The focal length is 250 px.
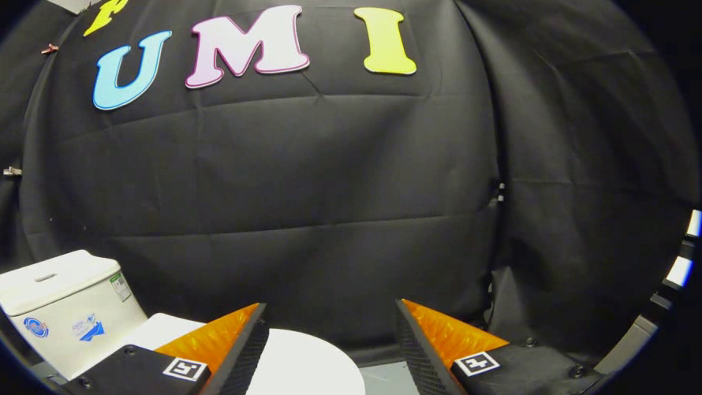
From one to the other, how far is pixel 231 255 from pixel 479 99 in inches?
36.54

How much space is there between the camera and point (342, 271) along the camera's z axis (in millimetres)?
698

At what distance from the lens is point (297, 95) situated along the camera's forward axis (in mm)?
607

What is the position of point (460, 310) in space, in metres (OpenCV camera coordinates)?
(0.408, 0.473, 0.781)

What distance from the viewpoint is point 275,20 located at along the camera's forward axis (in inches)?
21.32

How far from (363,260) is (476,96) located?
0.67 metres

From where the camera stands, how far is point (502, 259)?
0.72 meters

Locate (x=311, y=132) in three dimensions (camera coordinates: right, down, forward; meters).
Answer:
(-0.102, -0.193, 0.637)

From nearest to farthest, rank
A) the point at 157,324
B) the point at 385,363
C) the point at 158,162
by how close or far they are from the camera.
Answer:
1. the point at 157,324
2. the point at 158,162
3. the point at 385,363

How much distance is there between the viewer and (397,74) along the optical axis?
630mm

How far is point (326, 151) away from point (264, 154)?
16.5 centimetres

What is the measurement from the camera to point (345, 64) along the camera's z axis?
1.988 ft

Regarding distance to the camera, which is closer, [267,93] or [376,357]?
[267,93]

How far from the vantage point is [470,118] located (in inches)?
26.67

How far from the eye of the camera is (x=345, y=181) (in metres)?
0.67

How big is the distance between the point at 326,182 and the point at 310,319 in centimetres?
49.5

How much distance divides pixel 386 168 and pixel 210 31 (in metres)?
0.72

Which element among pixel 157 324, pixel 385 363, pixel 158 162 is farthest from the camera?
pixel 385 363

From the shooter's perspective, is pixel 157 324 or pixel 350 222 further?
pixel 350 222

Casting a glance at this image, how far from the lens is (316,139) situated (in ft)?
2.11

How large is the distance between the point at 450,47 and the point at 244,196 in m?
0.83

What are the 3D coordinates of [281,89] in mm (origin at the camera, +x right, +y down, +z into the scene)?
(-178, -328, 598)
